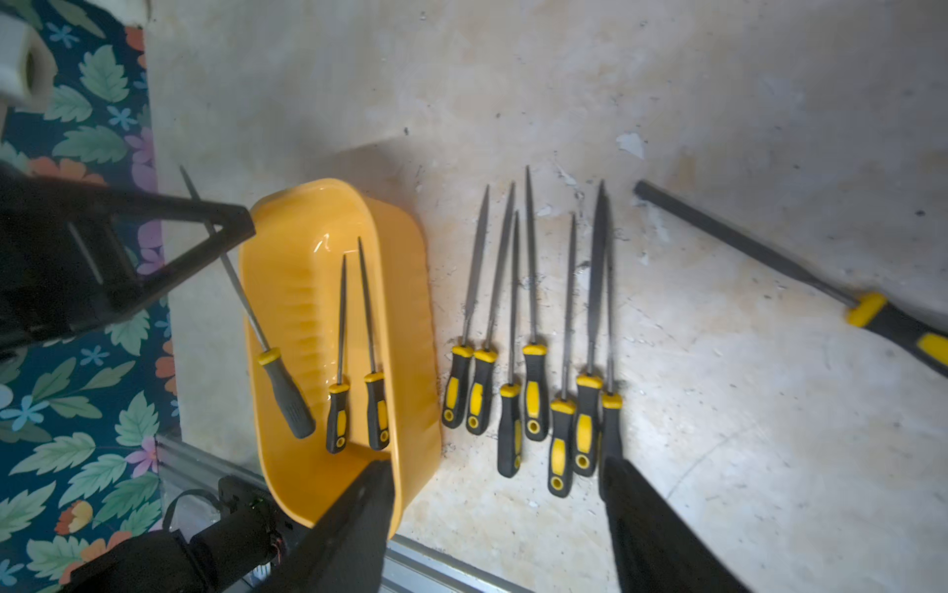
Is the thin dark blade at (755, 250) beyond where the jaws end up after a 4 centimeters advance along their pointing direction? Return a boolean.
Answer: True
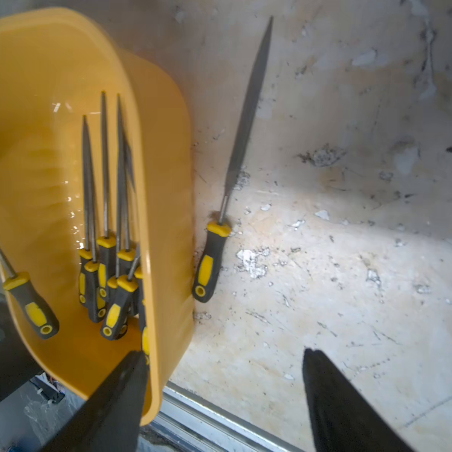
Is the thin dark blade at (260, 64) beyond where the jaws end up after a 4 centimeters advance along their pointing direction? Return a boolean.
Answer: True
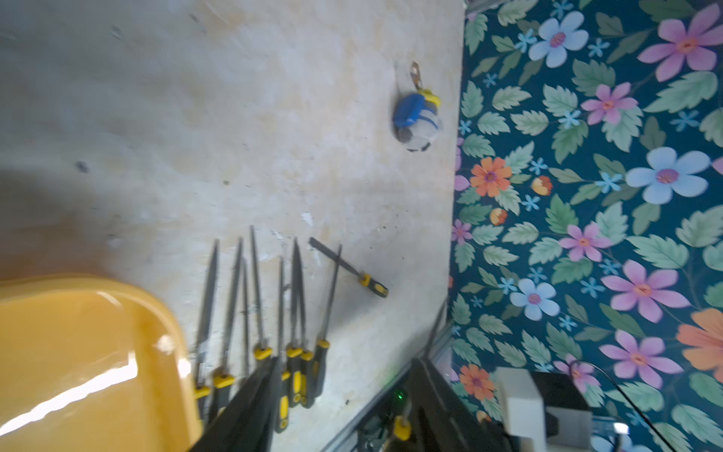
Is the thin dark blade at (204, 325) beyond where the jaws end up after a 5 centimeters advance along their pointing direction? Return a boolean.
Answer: True
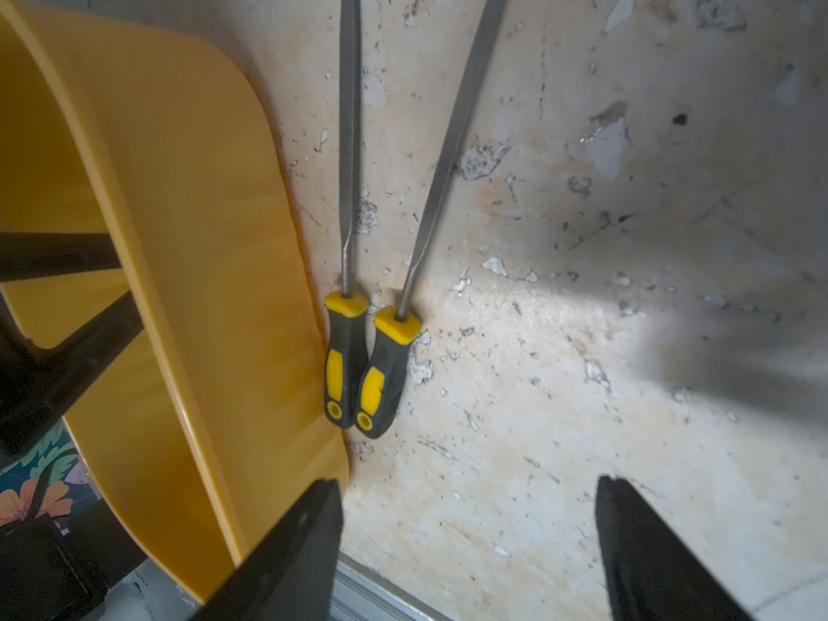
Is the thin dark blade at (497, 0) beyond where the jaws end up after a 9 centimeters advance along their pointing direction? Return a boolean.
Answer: False
